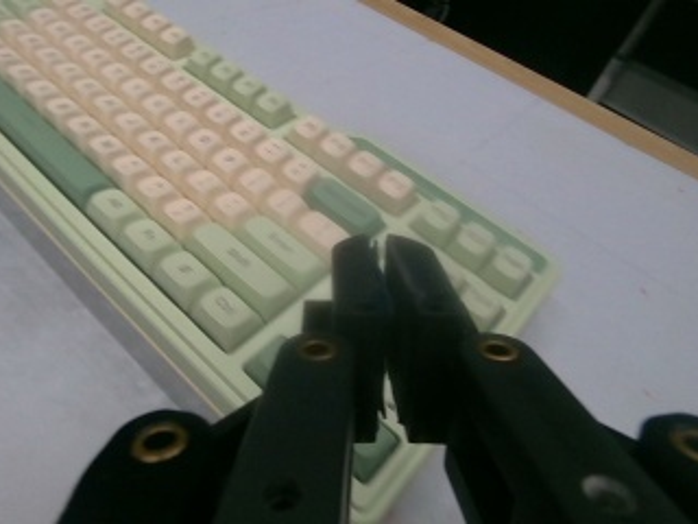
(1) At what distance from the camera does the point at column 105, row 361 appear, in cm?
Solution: 18.0 cm
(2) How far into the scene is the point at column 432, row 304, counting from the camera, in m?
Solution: 0.079 m
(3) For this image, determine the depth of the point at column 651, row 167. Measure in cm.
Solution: 37.5 cm
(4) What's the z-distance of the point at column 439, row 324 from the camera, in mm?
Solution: 77 mm
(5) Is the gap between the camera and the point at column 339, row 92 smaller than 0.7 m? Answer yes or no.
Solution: yes
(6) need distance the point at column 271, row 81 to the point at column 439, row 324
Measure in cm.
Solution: 31.0 cm
